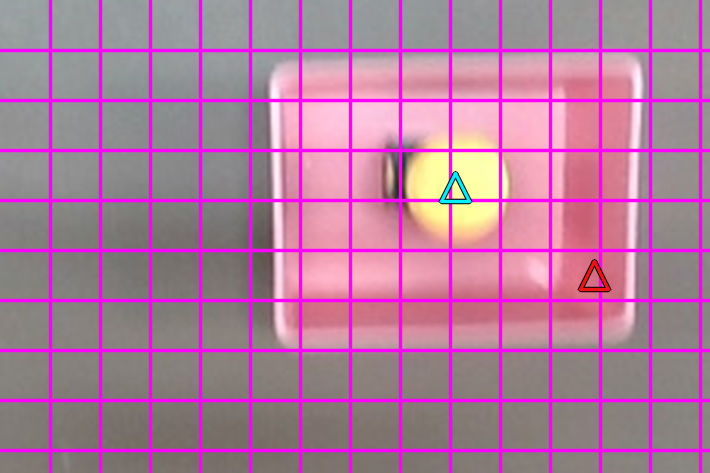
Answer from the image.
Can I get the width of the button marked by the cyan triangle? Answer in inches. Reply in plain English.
1.6 in
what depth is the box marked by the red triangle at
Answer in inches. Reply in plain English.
Maybe 19.7 in.
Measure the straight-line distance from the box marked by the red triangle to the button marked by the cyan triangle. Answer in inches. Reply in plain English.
Approximately 3.7 in.
